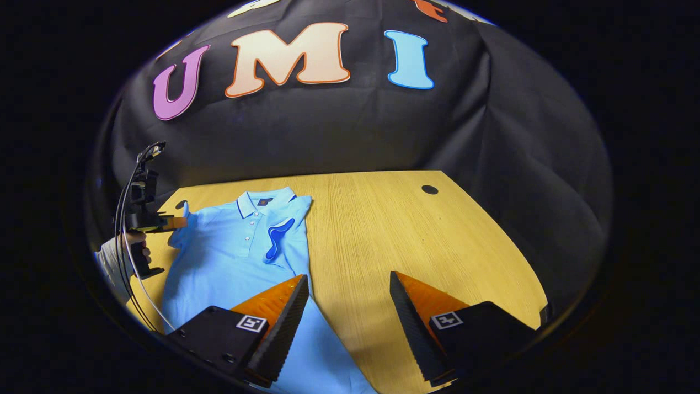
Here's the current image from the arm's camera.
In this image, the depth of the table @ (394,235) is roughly 13.9 inches.
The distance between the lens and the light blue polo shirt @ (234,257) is 10.9 inches.
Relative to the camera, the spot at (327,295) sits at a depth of 9.3 inches.
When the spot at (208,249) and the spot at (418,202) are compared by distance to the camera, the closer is the spot at (208,249).
